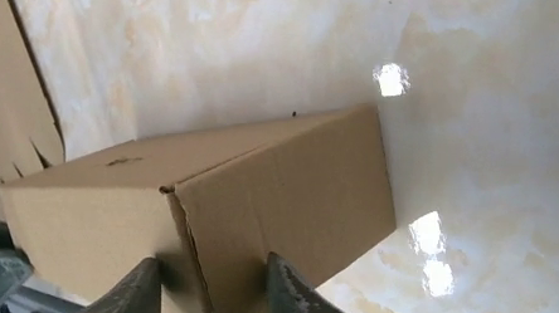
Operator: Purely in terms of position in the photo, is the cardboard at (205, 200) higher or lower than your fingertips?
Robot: higher
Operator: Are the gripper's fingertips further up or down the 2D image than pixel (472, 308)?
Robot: up
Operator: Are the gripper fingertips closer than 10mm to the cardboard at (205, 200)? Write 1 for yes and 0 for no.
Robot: 0
